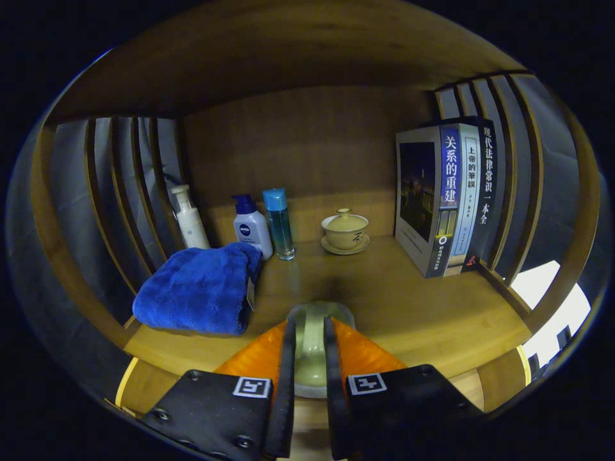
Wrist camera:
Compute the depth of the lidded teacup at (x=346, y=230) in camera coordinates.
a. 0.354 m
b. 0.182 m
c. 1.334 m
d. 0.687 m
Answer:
a
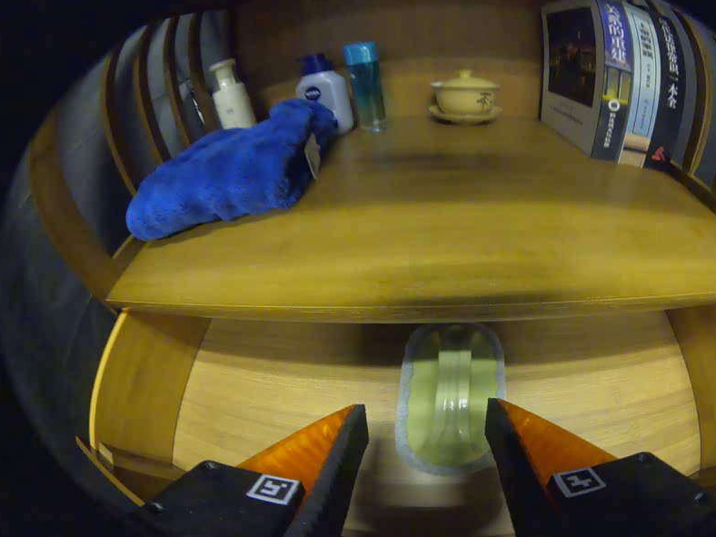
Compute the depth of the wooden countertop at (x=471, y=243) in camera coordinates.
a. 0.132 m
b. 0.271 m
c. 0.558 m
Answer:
a
